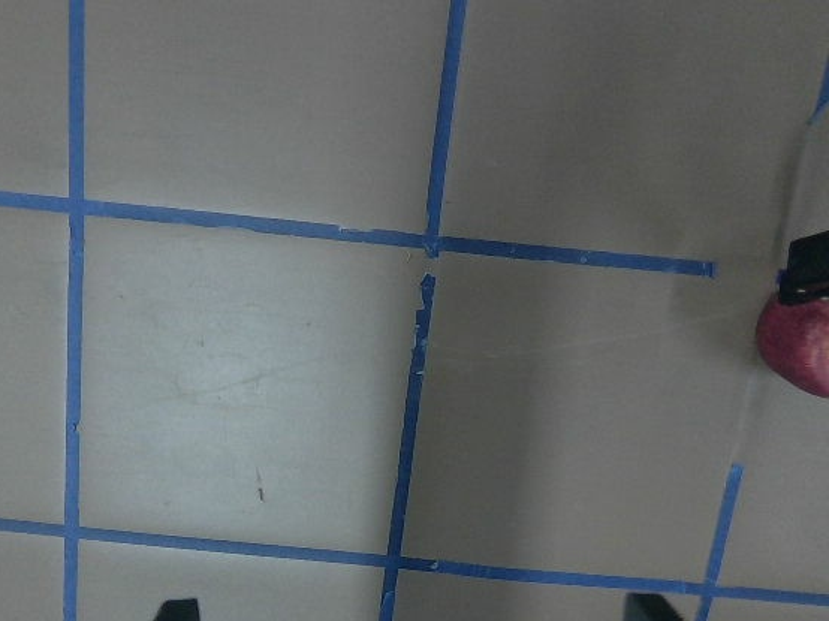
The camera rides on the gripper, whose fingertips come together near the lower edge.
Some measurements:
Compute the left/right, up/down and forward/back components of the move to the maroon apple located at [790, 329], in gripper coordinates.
0.261 metres right; 0.046 metres up; 0.287 metres forward.
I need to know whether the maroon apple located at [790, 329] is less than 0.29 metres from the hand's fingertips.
No.
